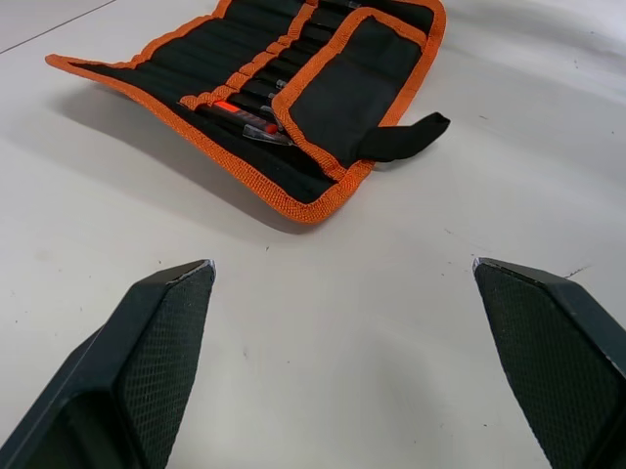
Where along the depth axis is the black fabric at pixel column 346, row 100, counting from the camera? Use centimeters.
I'd estimate 22.0 cm.

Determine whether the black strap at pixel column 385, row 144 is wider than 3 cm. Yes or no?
No.

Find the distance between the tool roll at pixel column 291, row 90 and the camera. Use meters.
The tool roll at pixel column 291, row 90 sits about 0.214 m away.

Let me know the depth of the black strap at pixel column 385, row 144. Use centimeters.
The depth is 19.9 cm.

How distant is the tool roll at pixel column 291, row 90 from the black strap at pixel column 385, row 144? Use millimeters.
Roughly 61 mm.

